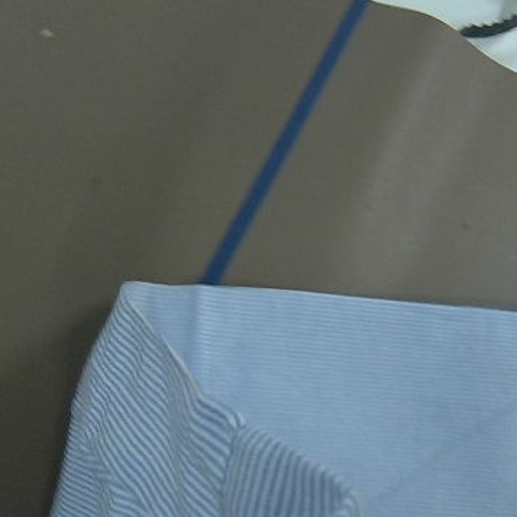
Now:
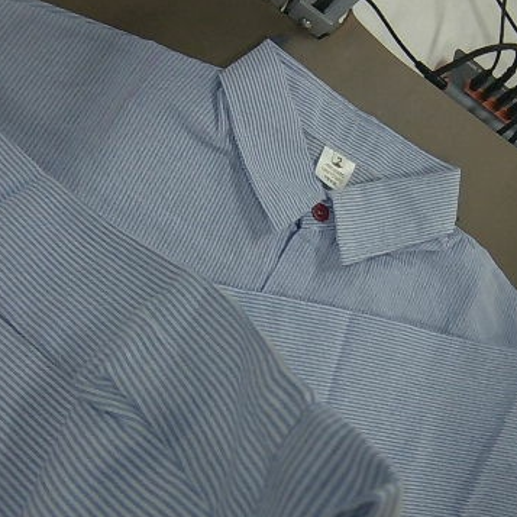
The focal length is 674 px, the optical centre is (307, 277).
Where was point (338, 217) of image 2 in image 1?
out of view
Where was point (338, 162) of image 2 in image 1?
out of view
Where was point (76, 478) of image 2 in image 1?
out of view
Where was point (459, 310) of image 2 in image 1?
out of view
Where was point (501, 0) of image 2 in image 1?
out of view
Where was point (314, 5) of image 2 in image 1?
out of view
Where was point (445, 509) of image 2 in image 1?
out of view
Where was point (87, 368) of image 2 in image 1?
out of view
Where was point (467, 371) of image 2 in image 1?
out of view
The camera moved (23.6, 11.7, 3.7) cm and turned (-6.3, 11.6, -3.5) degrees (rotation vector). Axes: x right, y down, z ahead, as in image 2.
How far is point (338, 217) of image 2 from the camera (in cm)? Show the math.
Match in image 1: out of view, so can't triangulate
Depth by eye ≈ 43.9 cm
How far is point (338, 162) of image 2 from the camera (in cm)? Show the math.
Match in image 1: out of view, so can't triangulate
Depth by eye ≈ 45.4 cm
